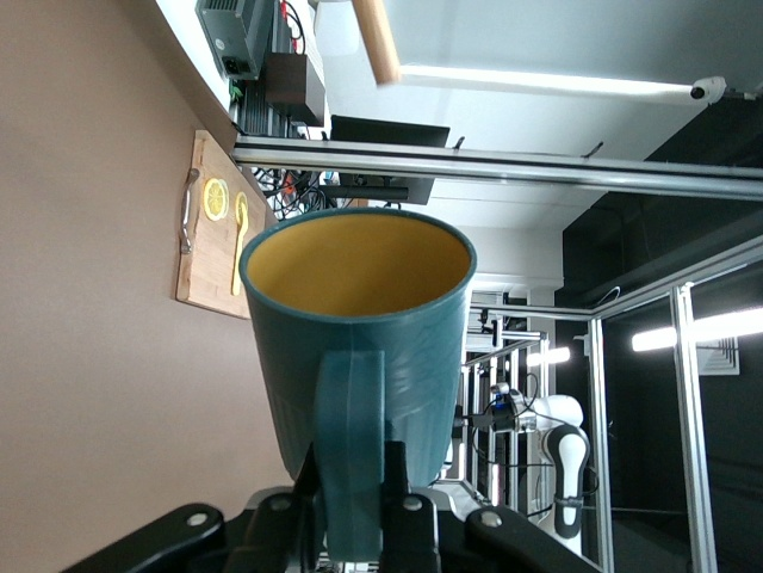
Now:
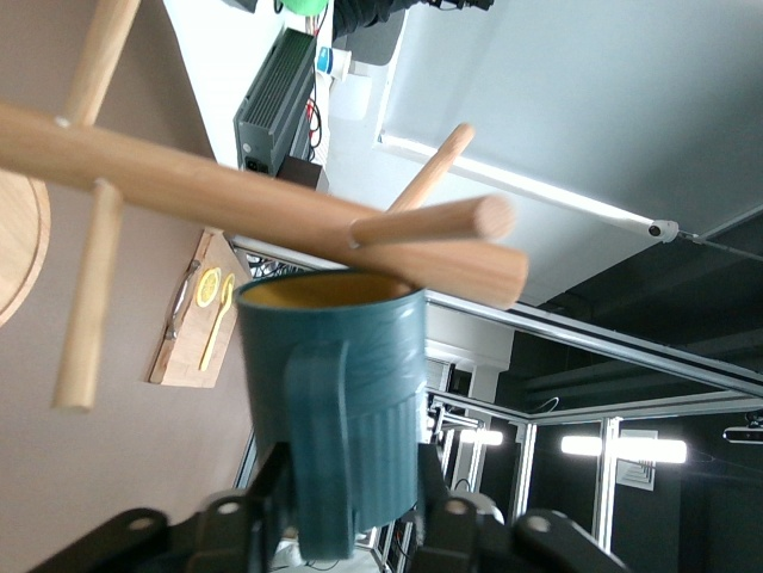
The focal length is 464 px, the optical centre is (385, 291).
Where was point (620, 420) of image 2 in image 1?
[691, 287]
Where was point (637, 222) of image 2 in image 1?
[675, 92]
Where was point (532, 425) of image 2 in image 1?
[596, 320]
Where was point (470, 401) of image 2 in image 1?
[529, 309]
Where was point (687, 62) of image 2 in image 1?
out of view
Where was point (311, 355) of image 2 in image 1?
moved
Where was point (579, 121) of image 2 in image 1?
out of view
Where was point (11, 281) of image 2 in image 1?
out of view
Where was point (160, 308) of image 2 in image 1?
[165, 218]
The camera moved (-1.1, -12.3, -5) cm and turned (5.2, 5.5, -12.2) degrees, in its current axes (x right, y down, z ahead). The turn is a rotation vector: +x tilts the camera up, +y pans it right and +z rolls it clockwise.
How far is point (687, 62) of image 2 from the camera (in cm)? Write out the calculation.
Same point in image 1: out of view, so can't triangulate
Estimated depth ≈ 222.1 cm
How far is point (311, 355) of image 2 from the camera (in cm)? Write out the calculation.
Same point in image 1: it moved, so can't triangulate
Estimated depth ≈ 14.5 cm
